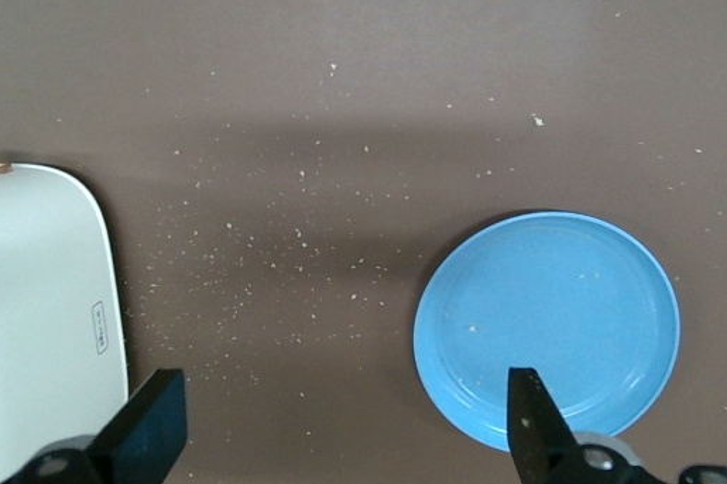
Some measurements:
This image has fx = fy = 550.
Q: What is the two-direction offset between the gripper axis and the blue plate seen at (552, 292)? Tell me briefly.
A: Go 0.140 meters right and 0.052 meters down.
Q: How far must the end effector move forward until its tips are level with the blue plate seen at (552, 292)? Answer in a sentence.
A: Depth-wise, along the approach, the blue plate lies in front of the fingers by 0.252 meters.
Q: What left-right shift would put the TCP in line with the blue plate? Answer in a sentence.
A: Taken left-right from the claw, the blue plate is located 0.140 meters right.
